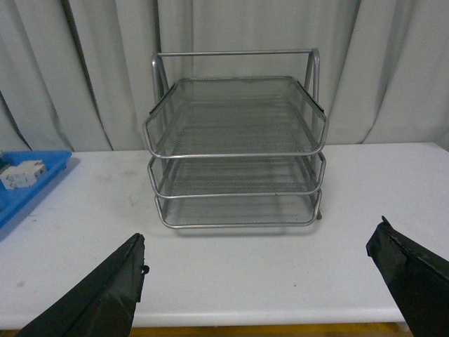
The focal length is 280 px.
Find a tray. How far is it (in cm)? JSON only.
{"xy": [208, 105], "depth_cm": 67.6}
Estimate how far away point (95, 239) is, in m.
0.467
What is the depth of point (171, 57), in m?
0.599
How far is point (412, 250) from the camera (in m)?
0.081
